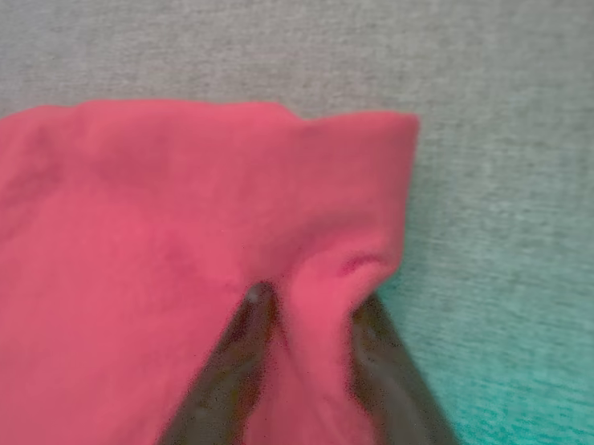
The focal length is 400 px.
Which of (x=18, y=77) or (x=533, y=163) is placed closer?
(x=533, y=163)

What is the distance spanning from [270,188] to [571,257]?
6.7 centimetres

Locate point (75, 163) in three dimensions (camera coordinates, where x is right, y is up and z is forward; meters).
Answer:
(-0.063, 0.016, 0.114)

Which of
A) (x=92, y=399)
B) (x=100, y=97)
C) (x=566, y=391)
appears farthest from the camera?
(x=100, y=97)

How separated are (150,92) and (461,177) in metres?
0.100

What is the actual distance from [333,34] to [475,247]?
2.68 inches

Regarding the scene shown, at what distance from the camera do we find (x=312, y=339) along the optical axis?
0.282ft

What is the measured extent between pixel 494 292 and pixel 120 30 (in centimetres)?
14.6

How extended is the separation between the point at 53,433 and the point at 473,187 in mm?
125

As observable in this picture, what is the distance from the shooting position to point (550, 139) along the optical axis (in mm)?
87

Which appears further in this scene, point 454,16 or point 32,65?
point 32,65

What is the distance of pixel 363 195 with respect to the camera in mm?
89

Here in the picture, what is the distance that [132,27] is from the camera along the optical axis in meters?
0.143

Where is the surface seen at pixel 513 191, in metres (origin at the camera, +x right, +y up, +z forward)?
(0.048, 0.007, 0.087)

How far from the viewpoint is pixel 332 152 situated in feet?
0.290

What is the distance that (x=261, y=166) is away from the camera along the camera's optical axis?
0.303 ft

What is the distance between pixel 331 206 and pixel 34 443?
0.103 metres

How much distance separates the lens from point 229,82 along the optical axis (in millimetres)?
122

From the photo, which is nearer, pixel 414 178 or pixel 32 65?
pixel 414 178

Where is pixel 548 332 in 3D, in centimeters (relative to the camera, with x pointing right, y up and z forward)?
(5.3, -2.3, 8.0)

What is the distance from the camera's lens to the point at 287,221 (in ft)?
0.304

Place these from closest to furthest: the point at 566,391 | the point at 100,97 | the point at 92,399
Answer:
the point at 566,391 → the point at 92,399 → the point at 100,97

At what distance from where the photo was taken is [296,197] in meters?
0.091
